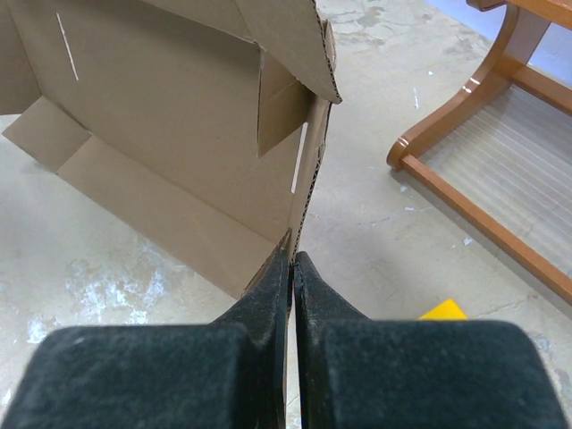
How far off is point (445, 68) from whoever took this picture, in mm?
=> Somewhere near 398 millimeters.
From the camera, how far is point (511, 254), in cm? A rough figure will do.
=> Approximately 27 centimeters.
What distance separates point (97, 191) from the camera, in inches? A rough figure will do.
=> It's 14 inches away.
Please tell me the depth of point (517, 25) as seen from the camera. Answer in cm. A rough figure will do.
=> I'd estimate 27 centimeters.
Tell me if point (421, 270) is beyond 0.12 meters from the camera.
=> Yes.
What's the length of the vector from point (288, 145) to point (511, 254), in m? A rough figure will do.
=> Close to 0.20 meters.
